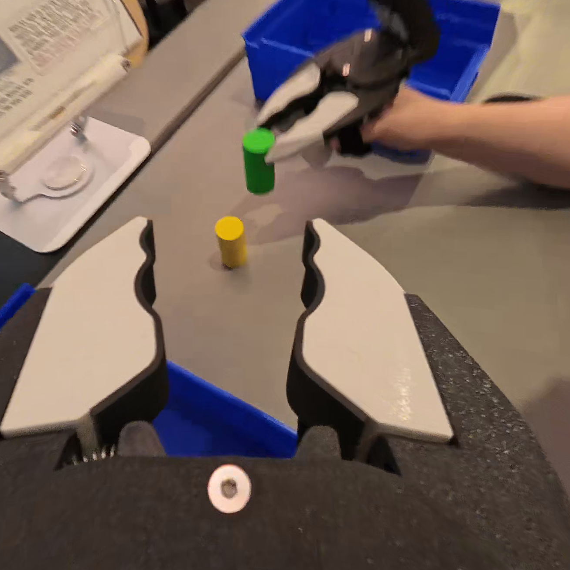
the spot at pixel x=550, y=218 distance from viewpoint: 45.5 cm
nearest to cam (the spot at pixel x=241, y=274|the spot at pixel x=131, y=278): the spot at pixel x=131, y=278
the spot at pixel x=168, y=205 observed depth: 44.0 cm
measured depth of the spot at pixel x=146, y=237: 11.1 cm
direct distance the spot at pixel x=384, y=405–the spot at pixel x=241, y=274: 34.2 cm
